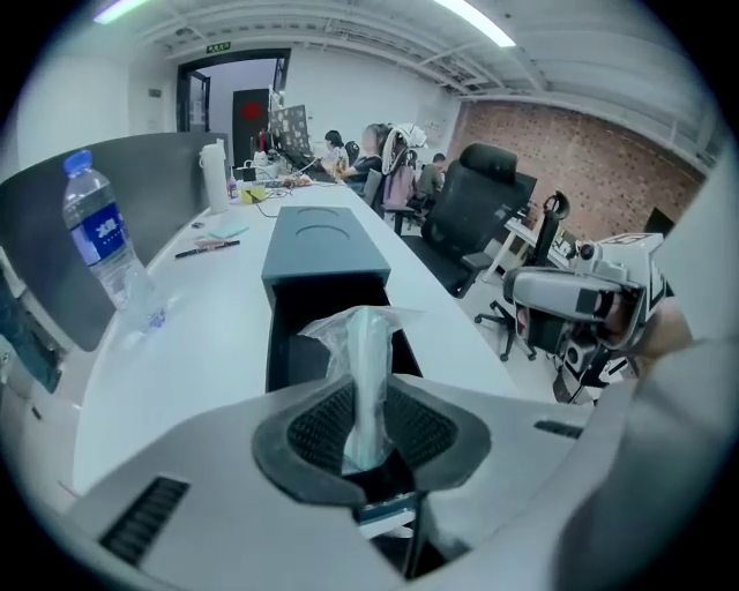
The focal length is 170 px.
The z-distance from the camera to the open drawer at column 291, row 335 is 20.0 centimeters.
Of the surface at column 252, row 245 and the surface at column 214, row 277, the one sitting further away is the surface at column 252, row 245.
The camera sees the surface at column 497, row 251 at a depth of 220.9 centimeters.
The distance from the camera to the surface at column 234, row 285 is 23.2 centimeters.
